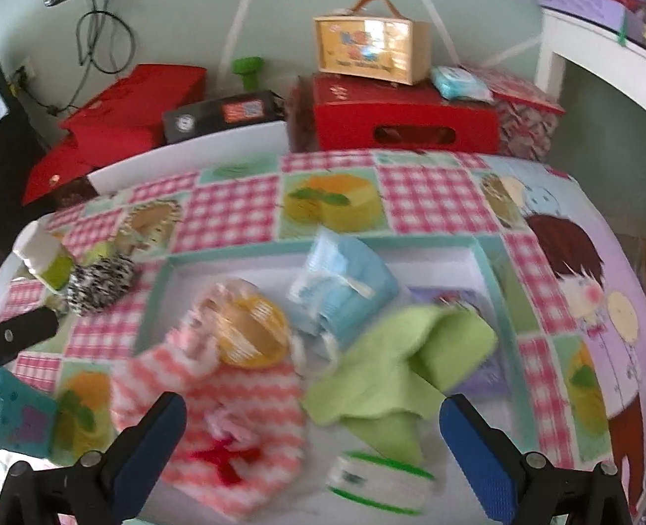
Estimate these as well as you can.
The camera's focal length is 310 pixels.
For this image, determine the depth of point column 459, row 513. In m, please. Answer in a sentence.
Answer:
I'd say 0.132 m.
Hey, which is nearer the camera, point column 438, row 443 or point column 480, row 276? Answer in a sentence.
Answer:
I'd say point column 438, row 443.
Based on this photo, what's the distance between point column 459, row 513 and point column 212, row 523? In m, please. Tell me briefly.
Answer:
~0.168 m
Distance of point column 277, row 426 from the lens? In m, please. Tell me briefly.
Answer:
0.178 m or so.
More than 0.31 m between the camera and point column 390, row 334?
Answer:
no
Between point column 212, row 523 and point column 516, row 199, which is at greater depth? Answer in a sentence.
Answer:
Point column 516, row 199 is the more distant one.
